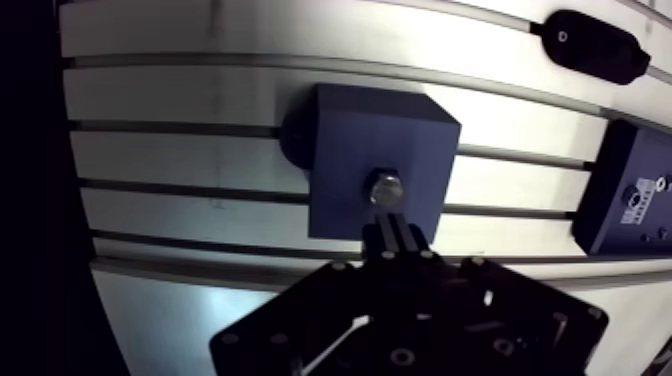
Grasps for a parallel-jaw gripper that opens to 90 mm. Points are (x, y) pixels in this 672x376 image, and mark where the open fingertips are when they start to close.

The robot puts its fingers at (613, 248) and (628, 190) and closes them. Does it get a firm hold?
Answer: No

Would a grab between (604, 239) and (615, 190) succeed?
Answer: No

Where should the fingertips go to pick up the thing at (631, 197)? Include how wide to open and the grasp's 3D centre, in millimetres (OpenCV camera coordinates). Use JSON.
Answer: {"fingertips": [[619, 213], [640, 176]], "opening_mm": 42, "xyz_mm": [294, 3, 279]}

